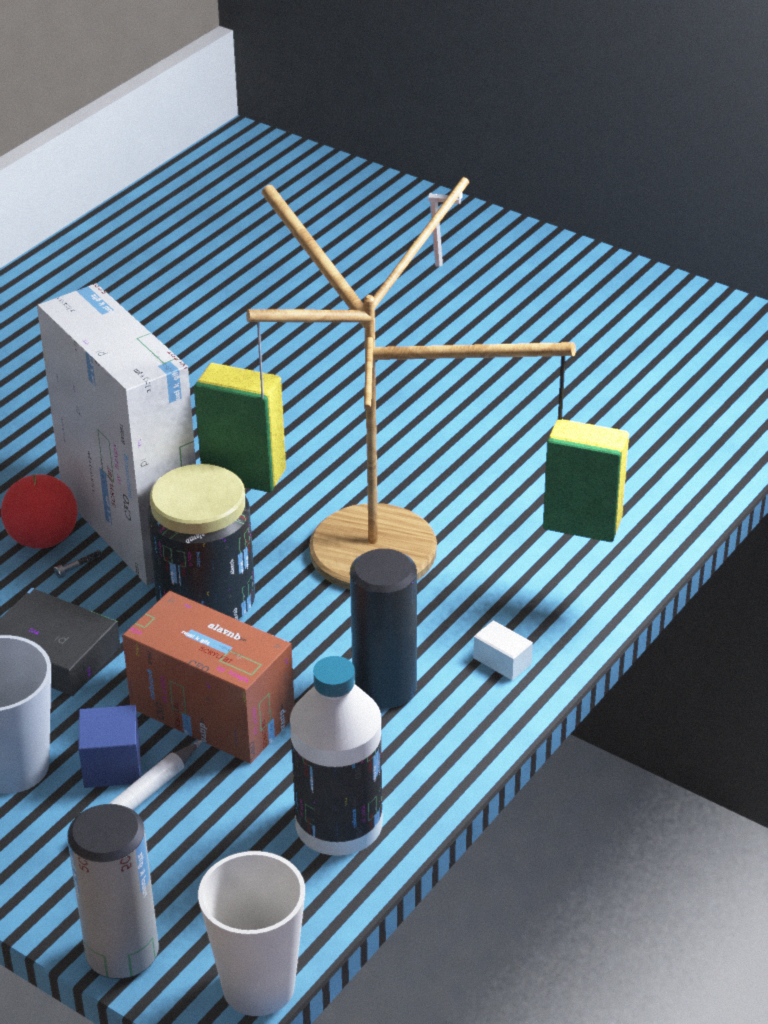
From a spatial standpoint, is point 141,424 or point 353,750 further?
point 141,424

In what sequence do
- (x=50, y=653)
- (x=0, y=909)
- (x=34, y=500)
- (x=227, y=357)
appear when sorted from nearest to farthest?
(x=0, y=909) < (x=50, y=653) < (x=34, y=500) < (x=227, y=357)

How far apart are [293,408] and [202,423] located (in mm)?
282

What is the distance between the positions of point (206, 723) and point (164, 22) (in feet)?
9.664

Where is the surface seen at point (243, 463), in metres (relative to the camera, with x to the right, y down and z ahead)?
(-0.119, -0.041, 1.787)

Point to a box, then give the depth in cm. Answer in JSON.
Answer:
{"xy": [209, 676], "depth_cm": 164.2}

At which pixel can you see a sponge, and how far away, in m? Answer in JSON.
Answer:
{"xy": [241, 424], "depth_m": 1.760}

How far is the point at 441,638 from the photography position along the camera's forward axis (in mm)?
1791

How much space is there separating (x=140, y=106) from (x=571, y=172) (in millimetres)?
490

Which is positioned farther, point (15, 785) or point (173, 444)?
point (173, 444)

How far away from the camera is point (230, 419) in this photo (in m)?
1.761

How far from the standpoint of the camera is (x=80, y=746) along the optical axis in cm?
163.3

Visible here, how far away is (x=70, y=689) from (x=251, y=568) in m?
0.186

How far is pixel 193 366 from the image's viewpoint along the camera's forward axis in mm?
2104

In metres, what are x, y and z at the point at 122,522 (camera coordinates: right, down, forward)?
(-0.228, 0.009, 1.837)

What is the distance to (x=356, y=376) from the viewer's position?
2.088 m

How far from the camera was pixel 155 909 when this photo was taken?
1564mm

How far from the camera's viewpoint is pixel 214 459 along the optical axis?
5.889ft

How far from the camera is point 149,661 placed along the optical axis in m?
1.675
